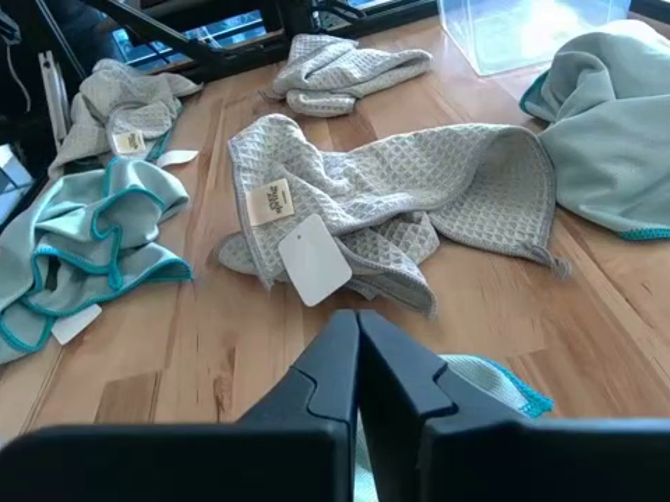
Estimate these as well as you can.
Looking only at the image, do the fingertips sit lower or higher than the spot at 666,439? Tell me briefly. In the image, the fingertips appear higher than the spot at 666,439.
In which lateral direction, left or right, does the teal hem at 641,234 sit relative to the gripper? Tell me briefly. Right, that's it.
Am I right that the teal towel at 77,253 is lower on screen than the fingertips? No.
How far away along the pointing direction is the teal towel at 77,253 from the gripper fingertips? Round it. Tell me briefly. Around 0.23 metres to go.
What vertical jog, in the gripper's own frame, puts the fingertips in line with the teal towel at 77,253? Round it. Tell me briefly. The gripper should go 0.07 metres down.
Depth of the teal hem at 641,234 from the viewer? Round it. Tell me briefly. 0.26 metres from the camera.
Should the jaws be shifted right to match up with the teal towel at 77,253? No.
